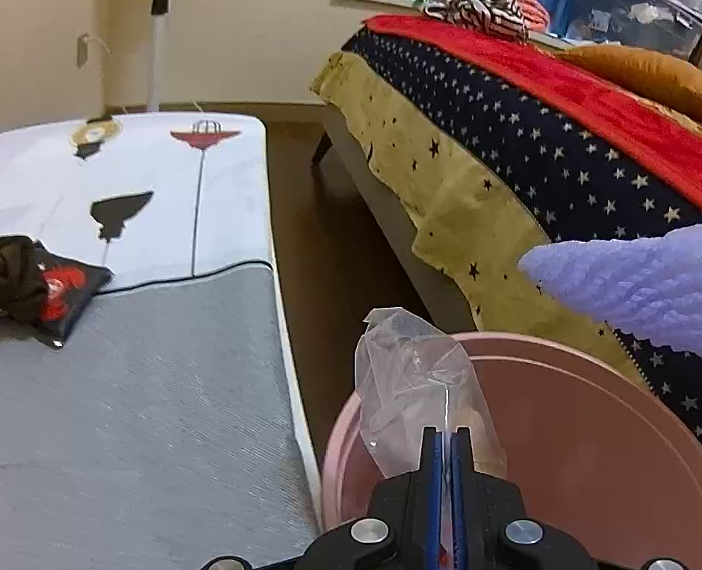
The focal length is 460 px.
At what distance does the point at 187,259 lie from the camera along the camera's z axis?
0.292m

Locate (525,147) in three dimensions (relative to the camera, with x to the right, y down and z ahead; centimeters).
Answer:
(16.0, -13.4, 40.2)

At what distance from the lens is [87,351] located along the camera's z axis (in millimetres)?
222

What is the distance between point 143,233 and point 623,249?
304 mm

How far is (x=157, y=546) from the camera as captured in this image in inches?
5.76

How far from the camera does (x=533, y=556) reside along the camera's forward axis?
63 mm

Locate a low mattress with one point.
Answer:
(72, 435)

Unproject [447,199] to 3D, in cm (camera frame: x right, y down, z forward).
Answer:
(10.6, -9.7, 50.6)

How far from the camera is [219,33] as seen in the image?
1.293 meters

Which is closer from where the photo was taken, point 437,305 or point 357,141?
point 437,305

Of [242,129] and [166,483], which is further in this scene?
[242,129]

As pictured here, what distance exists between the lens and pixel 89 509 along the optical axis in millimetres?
153

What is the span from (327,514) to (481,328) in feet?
1.085

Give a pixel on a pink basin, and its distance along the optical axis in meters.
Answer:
[603,429], 0.281 meters

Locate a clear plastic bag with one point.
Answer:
(408, 372)

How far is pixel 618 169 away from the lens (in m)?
0.304

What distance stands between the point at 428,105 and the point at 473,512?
60.6 cm

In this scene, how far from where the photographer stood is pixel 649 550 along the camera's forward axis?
0.233 metres

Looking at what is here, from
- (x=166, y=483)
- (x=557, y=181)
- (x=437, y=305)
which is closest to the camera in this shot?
(x=166, y=483)

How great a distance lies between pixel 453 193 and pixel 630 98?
236 millimetres
